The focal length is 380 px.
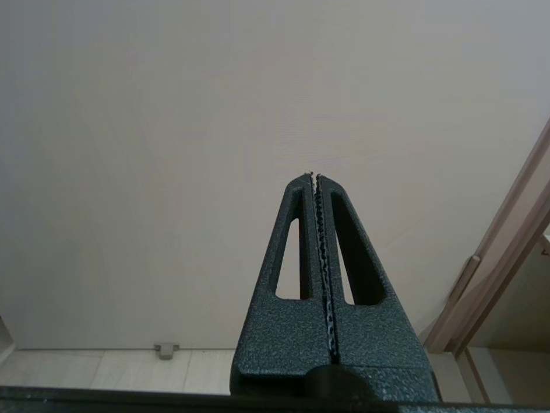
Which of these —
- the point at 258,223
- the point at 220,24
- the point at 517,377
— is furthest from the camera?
the point at 517,377

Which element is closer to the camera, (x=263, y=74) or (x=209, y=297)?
(x=263, y=74)

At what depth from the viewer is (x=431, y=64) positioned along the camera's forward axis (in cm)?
48.4

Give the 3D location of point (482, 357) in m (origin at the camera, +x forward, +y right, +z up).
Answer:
(0.837, 0.475, -0.347)

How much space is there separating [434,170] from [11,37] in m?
0.61

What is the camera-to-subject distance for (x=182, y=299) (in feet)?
2.51

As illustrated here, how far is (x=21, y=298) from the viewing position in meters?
0.74

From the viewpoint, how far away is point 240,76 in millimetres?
490

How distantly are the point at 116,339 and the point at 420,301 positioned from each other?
2.241 feet

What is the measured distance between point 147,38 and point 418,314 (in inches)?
29.61

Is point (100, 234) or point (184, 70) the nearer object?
point (184, 70)

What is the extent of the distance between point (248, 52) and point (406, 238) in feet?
1.40

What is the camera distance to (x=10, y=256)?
673 millimetres

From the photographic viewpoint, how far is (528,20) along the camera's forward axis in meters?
0.45

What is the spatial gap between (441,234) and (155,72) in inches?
21.53

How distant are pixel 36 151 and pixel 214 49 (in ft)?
1.03

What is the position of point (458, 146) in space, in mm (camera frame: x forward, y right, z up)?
(561, 279, 92)

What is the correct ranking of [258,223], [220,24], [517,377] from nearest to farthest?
[220,24]
[258,223]
[517,377]

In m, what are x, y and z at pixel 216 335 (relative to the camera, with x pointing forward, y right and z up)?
(0.833, -0.134, -0.290)

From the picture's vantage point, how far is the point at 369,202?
2.054ft

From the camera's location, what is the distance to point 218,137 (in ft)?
1.78

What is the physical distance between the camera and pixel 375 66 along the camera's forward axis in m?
0.48

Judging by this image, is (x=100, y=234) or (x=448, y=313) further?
(x=448, y=313)
